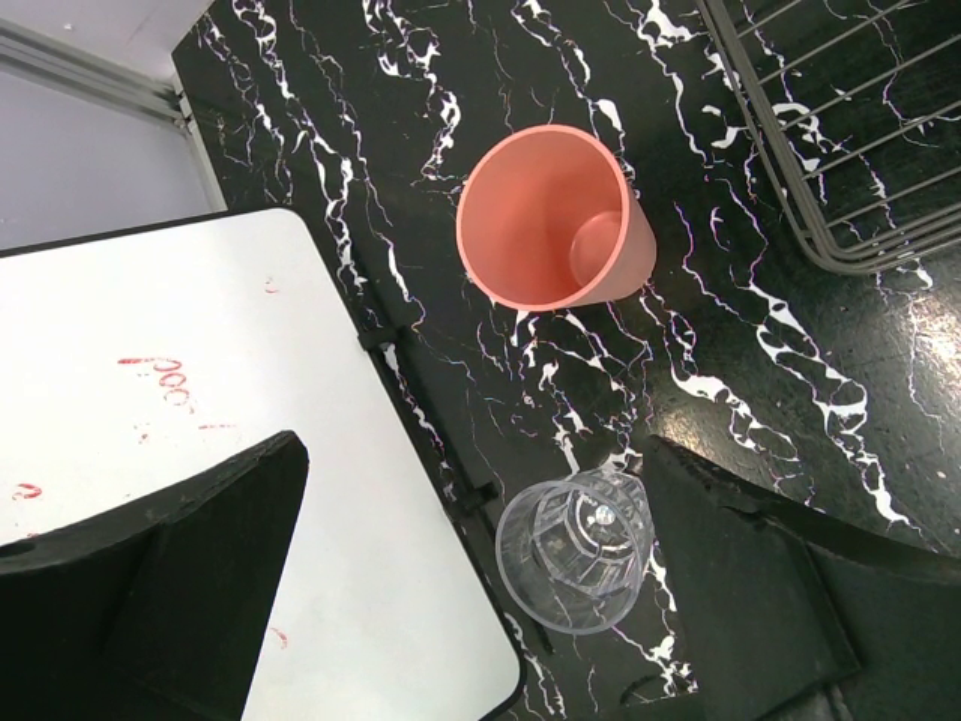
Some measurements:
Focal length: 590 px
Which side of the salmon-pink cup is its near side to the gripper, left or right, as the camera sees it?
left
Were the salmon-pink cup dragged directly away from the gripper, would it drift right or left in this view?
right
